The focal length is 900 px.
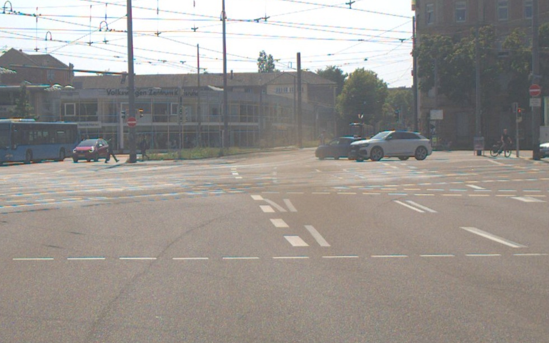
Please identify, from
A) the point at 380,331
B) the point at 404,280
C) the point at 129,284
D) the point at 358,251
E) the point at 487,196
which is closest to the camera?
the point at 380,331

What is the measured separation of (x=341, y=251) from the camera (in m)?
13.1

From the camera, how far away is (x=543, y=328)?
774 centimetres

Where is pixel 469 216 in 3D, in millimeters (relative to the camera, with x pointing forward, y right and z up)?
(18821, 3950, -869)

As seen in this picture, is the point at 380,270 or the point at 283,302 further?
the point at 380,270

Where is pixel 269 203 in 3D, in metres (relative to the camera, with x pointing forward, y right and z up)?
(21.20, -0.13, -0.72)

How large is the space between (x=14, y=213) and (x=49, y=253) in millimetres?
6694

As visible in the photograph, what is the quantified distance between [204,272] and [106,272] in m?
1.16

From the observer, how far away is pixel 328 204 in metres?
21.0

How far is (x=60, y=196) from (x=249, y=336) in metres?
17.7

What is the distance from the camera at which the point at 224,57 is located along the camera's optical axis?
77892 mm

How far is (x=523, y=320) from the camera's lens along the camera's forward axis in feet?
26.6

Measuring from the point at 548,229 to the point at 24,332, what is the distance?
1159 centimetres

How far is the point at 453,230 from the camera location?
16.3m

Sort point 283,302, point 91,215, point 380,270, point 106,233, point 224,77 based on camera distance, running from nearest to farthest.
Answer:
1. point 283,302
2. point 380,270
3. point 106,233
4. point 91,215
5. point 224,77

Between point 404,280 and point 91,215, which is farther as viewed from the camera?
point 91,215

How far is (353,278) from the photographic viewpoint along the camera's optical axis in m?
10.6

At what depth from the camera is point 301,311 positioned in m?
8.37

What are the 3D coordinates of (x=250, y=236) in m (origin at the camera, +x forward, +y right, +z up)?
(15.11, -0.40, -1.03)

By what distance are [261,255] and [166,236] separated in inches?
106

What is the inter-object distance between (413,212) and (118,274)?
1059cm

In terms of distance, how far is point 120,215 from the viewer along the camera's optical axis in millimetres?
18200

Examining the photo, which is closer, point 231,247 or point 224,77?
point 231,247
